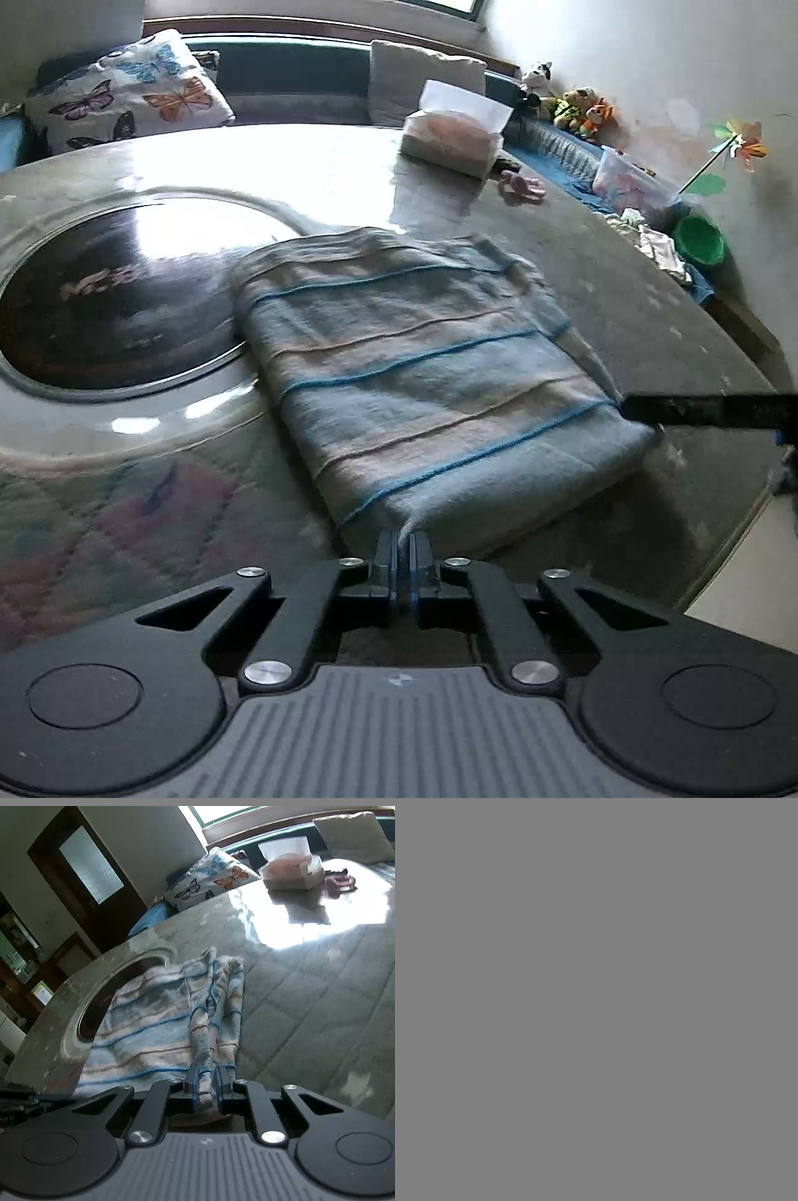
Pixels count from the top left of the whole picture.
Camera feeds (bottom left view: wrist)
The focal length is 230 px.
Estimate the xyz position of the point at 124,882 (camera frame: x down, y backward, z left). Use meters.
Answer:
(-1.238, -2.011, 0.754)

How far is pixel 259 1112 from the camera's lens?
66mm

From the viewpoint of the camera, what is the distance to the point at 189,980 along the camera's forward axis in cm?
28.9

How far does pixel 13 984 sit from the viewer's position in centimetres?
351.7

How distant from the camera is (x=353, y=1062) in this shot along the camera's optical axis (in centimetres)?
13.8

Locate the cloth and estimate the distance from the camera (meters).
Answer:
[161, 1025], 0.255 meters

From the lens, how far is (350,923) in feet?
0.791

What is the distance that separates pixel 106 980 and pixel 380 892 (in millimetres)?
623

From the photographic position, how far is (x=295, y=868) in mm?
353

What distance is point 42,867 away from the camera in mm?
1917

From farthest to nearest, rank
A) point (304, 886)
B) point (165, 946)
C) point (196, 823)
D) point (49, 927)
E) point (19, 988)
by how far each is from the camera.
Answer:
point (19, 988), point (49, 927), point (196, 823), point (165, 946), point (304, 886)

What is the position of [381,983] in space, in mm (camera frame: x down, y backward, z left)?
(-22, -163, -173)

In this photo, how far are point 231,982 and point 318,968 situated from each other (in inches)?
3.96

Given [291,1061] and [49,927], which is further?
[49,927]

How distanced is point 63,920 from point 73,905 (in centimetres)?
23.6

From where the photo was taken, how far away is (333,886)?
32.5cm

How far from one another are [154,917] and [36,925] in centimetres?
217.6

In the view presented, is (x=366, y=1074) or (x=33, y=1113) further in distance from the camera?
(x=33, y=1113)
